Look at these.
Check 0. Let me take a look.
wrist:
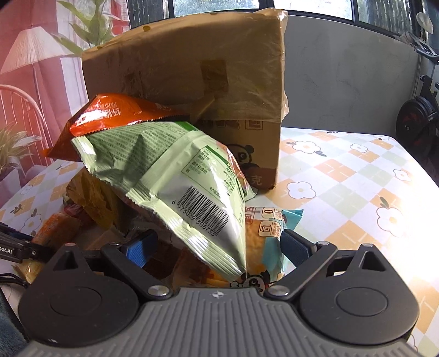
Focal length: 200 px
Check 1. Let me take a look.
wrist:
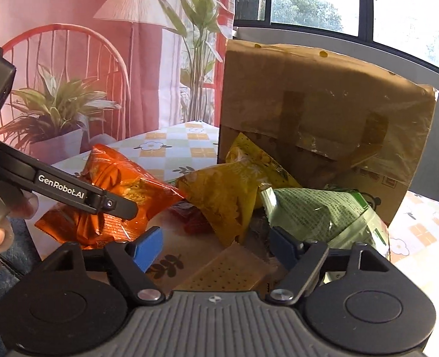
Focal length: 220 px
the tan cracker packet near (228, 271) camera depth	200 millimetres
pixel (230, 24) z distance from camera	761 millimetres
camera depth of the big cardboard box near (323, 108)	244 millimetres
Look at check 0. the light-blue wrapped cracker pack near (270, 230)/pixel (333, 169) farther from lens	pixel (333, 169)
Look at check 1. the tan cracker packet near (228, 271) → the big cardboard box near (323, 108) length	212 millimetres
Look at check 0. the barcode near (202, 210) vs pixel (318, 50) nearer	the barcode near (202, 210)
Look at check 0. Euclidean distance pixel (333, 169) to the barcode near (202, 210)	260 millimetres
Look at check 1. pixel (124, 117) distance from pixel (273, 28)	1356 millimetres
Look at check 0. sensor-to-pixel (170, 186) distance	135 millimetres
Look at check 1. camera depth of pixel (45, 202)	277 millimetres
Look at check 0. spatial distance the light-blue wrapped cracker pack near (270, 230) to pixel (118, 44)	279 millimetres
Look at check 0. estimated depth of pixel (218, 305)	51 millimetres
